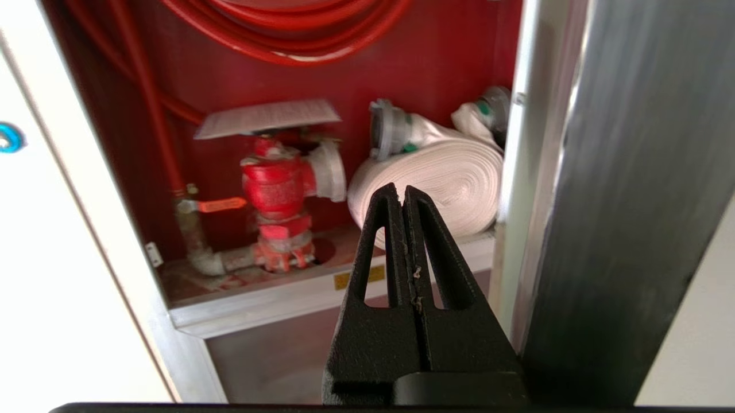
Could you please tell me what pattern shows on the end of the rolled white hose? A spiral
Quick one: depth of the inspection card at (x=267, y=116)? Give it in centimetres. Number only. 54.7
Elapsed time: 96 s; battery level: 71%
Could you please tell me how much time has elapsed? The elapsed time is 96 seconds.
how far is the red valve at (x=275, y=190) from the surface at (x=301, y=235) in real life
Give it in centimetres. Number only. 10.7
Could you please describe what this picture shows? A black gripper points towards an open cabinet with a red interior, which holds a rolled white hose, a red valve and coiled red tubing.
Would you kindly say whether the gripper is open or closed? Closed
